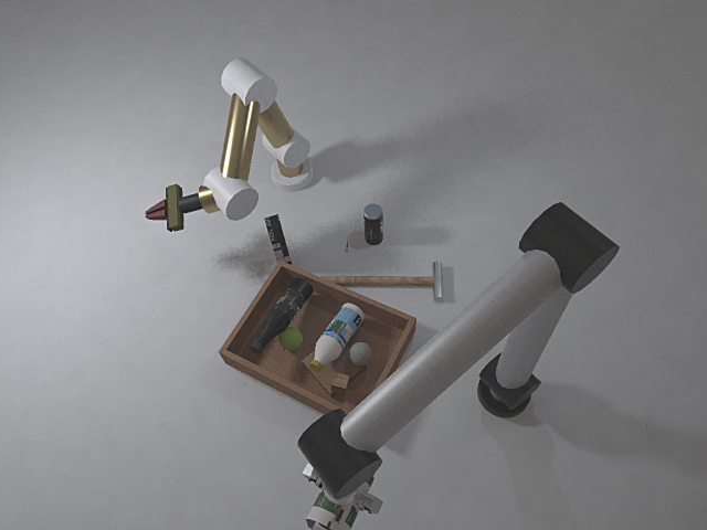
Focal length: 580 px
I want to know how far the block at [340, 383] is from the camera.
A: 0.67 metres B: 1.37 metres
B: 1.37 metres
In the actual world, the bottle at [337, 336] is how far from the box at [277, 239]?
A: 0.13 metres B: 0.09 metres C: 0.20 metres D: 0.30 metres
D: 0.30 metres
So how far away from us is the bottle at [337, 336] in this picture?
A: 1.40 metres B: 0.98 metres C: 1.99 metres D: 0.69 metres
A: 1.40 metres
